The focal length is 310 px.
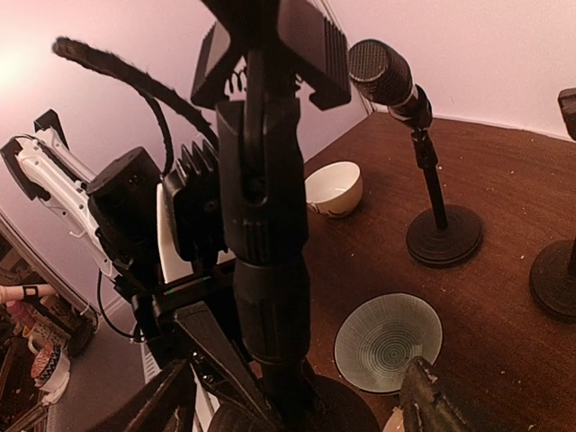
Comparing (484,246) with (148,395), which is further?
(484,246)

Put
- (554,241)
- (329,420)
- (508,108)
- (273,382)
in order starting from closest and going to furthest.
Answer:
(273,382) < (329,420) < (554,241) < (508,108)

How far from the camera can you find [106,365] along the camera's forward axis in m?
0.519

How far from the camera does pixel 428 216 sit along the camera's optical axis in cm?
42.1

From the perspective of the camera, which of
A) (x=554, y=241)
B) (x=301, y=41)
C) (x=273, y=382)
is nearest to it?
(x=301, y=41)

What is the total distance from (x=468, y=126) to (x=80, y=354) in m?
1.077

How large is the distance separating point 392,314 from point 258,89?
296 mm

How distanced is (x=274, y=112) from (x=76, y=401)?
0.755 meters

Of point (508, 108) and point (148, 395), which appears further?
point (508, 108)

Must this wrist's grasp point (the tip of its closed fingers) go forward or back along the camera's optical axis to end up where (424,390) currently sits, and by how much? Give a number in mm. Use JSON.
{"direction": "back", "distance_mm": 20}

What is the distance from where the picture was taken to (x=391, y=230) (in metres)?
0.461

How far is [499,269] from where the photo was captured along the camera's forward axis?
0.313m

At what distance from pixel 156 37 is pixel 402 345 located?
76.2 centimetres

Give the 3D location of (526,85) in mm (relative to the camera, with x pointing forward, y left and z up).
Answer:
(426, -446, 244)

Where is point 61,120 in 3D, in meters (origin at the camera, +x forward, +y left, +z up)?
(0.538, 0.529, 0.215)

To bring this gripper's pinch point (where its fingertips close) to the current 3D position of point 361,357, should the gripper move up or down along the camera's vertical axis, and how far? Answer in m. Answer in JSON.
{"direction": "down", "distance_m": 0.098}

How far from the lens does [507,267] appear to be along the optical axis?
0.308m

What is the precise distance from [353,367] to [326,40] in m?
0.293

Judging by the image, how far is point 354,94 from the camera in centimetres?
87.0

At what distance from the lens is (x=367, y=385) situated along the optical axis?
25.1cm

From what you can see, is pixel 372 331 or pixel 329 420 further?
pixel 372 331

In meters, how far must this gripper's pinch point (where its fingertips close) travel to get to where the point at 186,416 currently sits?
0.040

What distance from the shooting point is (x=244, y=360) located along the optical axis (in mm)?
129

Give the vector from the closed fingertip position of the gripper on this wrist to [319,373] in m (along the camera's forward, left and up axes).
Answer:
(0.242, -0.030, -0.139)

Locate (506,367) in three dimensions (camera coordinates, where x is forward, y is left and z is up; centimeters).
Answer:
(22.7, -21.5, -15.4)

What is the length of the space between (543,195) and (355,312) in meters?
0.334

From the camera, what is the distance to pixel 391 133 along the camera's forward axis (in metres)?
0.703
